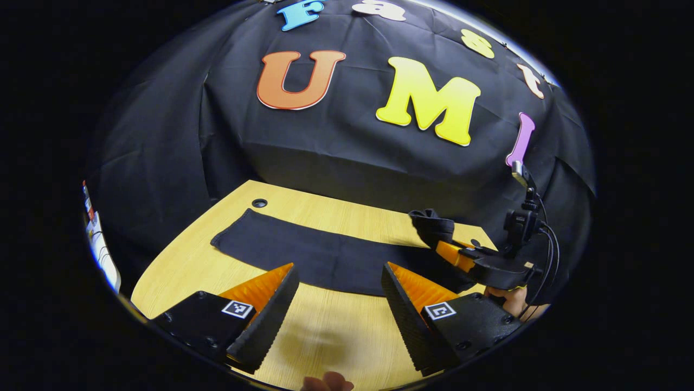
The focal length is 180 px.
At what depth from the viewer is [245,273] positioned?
0.30 metres

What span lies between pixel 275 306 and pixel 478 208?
2.700 ft

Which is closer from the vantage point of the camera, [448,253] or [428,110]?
[448,253]

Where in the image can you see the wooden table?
[179,272]

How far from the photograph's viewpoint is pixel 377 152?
1.783 feet

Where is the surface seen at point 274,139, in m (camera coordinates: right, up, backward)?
(-0.247, 0.242, -0.543)

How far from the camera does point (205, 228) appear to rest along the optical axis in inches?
14.36

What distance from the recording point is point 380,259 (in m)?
0.43

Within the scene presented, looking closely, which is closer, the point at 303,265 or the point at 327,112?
the point at 303,265

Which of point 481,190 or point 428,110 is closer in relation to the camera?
point 428,110

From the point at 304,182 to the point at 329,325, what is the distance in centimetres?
53.1

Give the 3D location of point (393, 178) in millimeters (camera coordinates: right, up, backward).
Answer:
(170, 85, -585)

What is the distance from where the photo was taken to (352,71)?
15.93 inches

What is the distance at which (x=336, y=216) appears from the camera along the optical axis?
56.5cm

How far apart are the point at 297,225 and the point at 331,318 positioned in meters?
0.30

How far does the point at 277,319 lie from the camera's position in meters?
0.08

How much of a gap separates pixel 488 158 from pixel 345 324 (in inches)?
29.21

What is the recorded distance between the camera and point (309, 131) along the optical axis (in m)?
0.52
